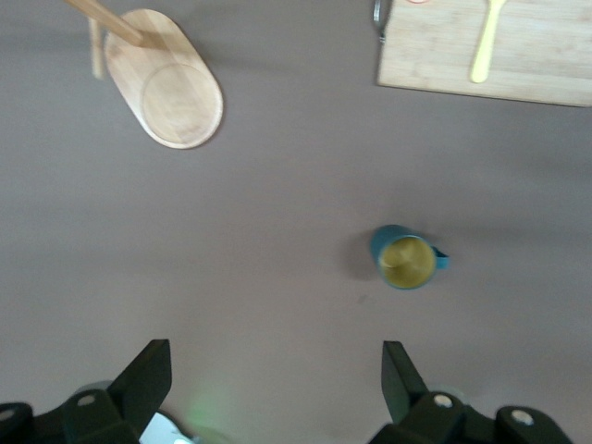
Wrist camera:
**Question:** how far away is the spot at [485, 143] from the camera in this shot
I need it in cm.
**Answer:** 56.8

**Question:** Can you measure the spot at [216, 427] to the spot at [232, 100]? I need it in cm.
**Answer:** 59.5

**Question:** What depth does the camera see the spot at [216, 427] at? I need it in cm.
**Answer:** 67.7

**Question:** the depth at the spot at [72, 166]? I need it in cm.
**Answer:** 59.3

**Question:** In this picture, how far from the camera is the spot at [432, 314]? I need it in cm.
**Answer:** 62.3

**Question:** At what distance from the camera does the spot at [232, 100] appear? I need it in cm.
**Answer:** 56.6

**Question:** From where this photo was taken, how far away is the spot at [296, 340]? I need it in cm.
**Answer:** 63.9

